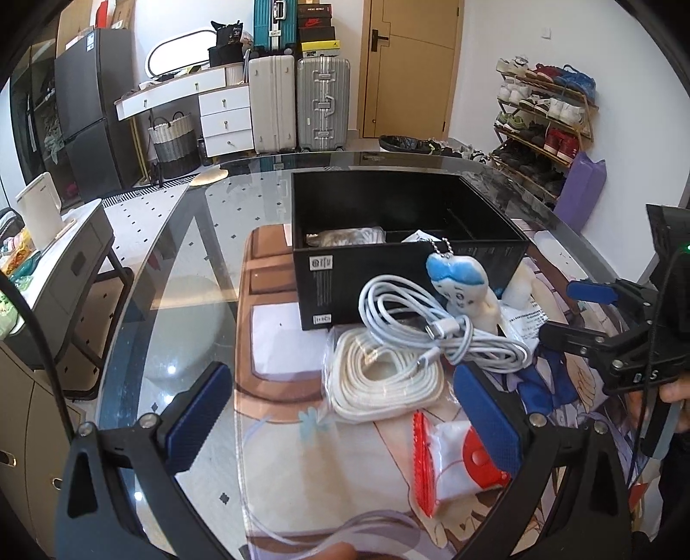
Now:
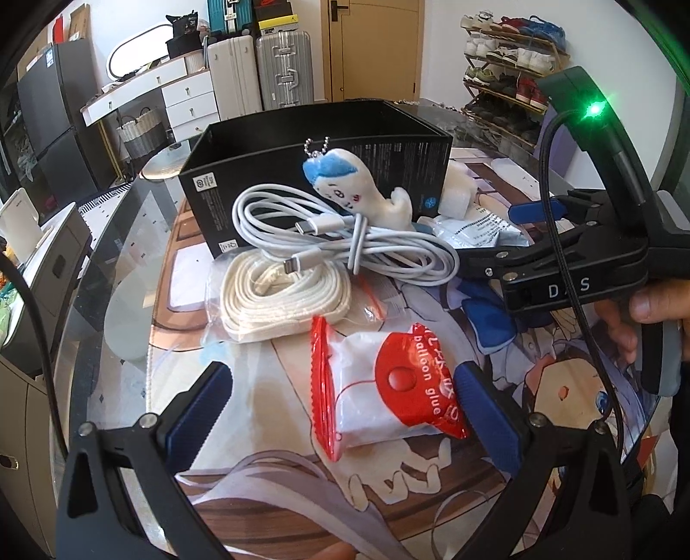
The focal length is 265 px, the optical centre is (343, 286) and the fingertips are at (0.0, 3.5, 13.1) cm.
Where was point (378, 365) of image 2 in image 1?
[465, 448]
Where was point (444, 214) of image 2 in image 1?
[503, 301]
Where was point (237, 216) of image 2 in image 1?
[366, 306]
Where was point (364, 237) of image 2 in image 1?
[471, 339]
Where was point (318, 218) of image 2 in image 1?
[442, 322]
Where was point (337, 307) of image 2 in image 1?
[435, 395]
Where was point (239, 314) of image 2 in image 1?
[354, 397]
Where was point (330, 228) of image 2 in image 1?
[450, 332]
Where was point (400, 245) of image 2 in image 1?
[496, 347]
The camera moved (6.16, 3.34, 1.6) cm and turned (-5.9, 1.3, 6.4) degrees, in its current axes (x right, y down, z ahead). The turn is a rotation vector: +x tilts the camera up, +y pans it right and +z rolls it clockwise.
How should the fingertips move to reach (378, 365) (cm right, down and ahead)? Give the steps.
In image 1: (465, 448)
Lens distortion: too large to triangulate
Depth by eye ≈ 10.6 cm
Right of the camera ≈ 1.5 cm
Down from the camera ≈ 3.3 cm
From the fingertips = (right, down, depth) - fingertips = (1.5, 3.3, 10.6) - (0.0, 3.5, 13.1) = (1.5, -0.2, -2.5) cm
Between the fingers? yes
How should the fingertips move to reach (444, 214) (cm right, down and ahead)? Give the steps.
In image 1: (503, 301)
Lens distortion: too large to triangulate
Depth by eye ≈ 19.2 cm
Right of the camera ≈ 7.9 cm
Down from the camera ≈ -5.7 cm
From the fingertips = (right, down, depth) - fingertips = (7.9, -5.7, 19.2) - (0.0, 3.5, 13.1) = (7.9, -9.2, 6.1) cm
Between the fingers? no
